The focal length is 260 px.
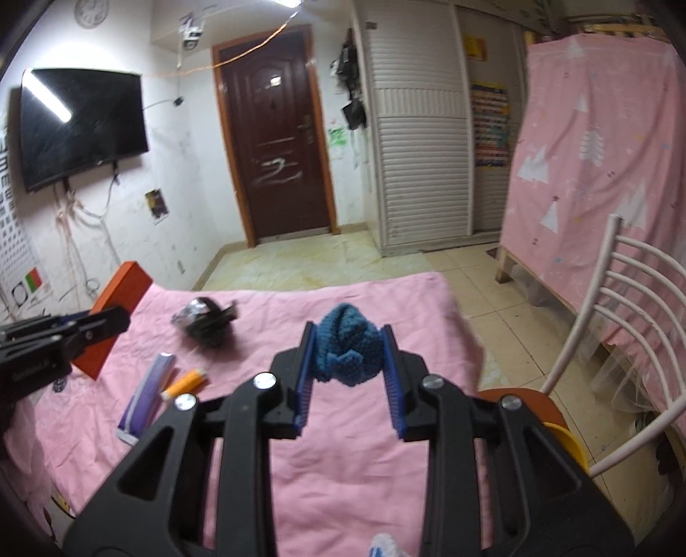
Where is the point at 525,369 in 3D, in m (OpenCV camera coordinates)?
(0.811, 0.455, 0.945)

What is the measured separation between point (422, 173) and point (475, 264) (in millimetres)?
752

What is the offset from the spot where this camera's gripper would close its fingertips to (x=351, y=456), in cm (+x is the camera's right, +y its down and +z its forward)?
(0.2, 9.8, 2.6)

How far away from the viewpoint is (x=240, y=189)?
2.20 m

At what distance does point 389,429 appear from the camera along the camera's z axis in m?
0.17

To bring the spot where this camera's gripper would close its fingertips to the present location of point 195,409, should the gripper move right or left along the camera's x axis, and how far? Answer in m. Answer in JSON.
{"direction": "left", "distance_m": 0.046}

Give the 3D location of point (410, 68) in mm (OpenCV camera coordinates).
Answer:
(418, -1337, 1339)

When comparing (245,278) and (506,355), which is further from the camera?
(245,278)

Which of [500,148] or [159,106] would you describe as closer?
[159,106]

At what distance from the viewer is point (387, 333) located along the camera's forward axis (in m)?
0.11

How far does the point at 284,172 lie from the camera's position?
7.316 ft

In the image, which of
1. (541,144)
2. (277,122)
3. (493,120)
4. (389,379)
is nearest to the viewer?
(389,379)

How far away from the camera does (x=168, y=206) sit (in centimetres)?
153.0

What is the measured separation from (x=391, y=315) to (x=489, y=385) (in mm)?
964

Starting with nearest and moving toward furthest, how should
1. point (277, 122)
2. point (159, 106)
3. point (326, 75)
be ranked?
1. point (159, 106)
2. point (326, 75)
3. point (277, 122)

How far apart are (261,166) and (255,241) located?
0.73 m

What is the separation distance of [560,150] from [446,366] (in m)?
1.31

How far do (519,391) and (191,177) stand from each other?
2.48m

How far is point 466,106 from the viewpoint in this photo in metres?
1.48

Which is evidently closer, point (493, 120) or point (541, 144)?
point (541, 144)

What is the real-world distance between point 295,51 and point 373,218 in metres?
1.67

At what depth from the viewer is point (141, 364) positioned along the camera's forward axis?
0.25m

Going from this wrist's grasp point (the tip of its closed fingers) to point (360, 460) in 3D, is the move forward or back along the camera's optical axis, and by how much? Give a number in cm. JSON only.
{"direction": "forward", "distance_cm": 2.3}

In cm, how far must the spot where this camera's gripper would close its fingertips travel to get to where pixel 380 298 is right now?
18.7

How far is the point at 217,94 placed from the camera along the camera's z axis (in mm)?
1728

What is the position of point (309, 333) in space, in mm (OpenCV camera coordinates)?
(-16, 26, 106)

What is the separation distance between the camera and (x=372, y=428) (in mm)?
176
